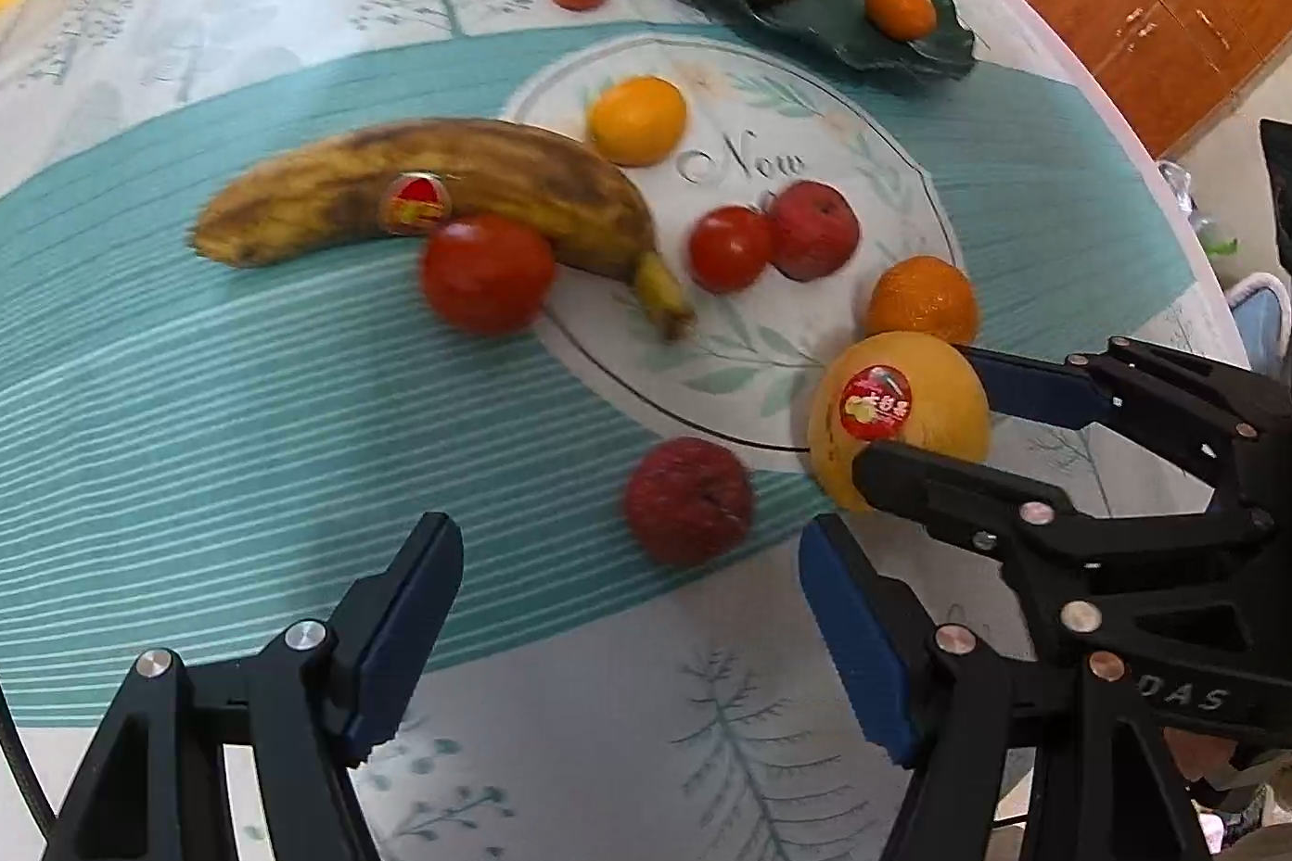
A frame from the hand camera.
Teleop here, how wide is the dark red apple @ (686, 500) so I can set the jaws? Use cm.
approx. 3.2 cm

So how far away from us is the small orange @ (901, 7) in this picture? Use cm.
approx. 25.7 cm

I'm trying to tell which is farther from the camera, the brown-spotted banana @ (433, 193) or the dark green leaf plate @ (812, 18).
the dark green leaf plate

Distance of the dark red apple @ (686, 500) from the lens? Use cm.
approx. 13.0 cm

